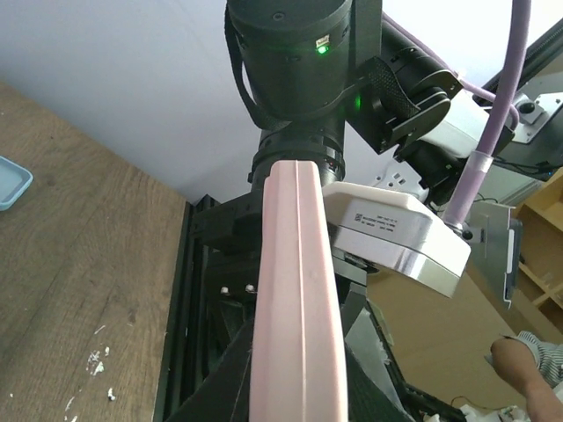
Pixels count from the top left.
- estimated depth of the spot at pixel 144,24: 55.2 cm.
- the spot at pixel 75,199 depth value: 45.6 cm.
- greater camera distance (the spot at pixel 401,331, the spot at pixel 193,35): The spot at pixel 401,331.
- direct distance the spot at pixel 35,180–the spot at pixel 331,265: 47.6 cm.
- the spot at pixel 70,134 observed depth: 54.4 cm.
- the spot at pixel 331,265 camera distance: 8.3 cm.
